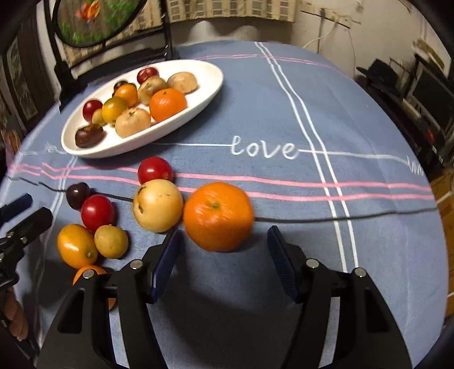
**Judging by the image, how wide do you think the orange at 218,214 is? (in m)**
~0.043 m.

**Which sits closer to the camera, the white oval plate or the orange at 218,214, in this frame?**
The orange.

**For the log: distance between the orange at 218,214 and the white oval plate at 208,76? (in m)**
~0.222 m.

